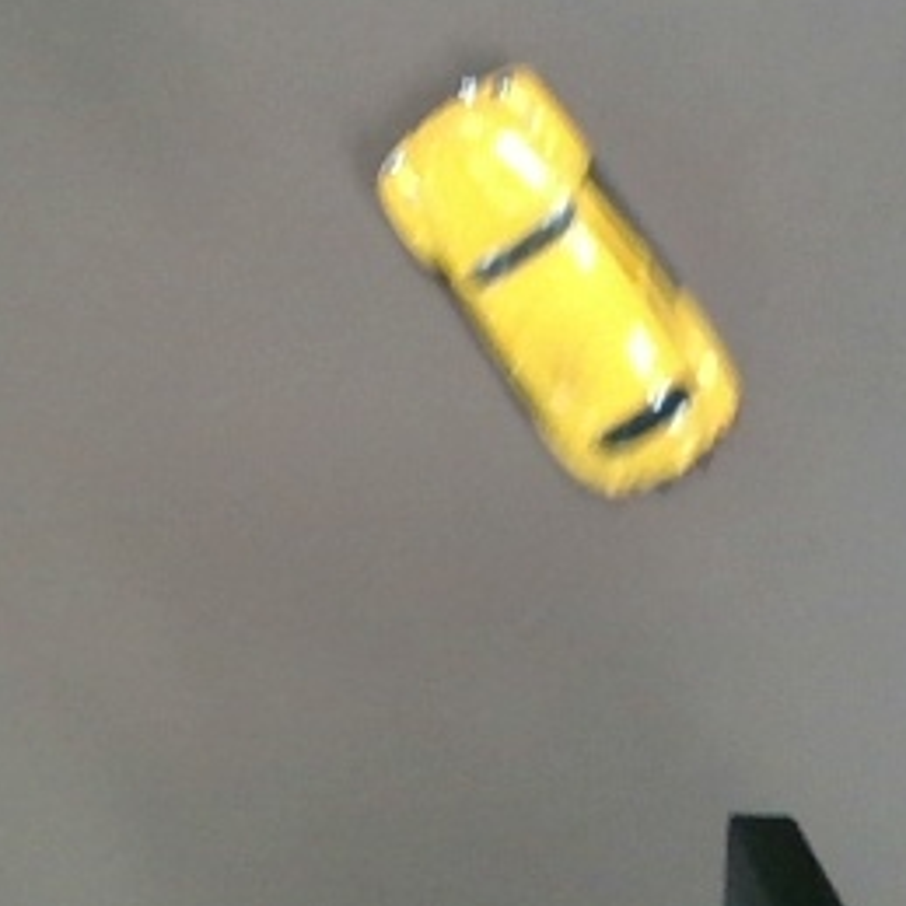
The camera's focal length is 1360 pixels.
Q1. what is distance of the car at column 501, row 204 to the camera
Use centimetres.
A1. 30.8 centimetres

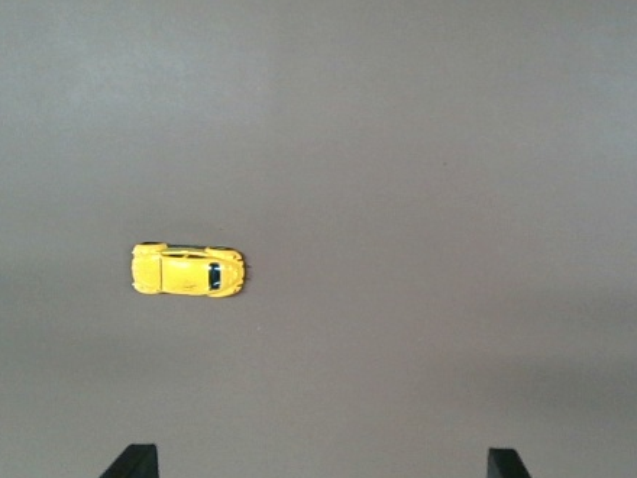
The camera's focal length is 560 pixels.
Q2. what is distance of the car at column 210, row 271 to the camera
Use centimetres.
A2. 51.1 centimetres

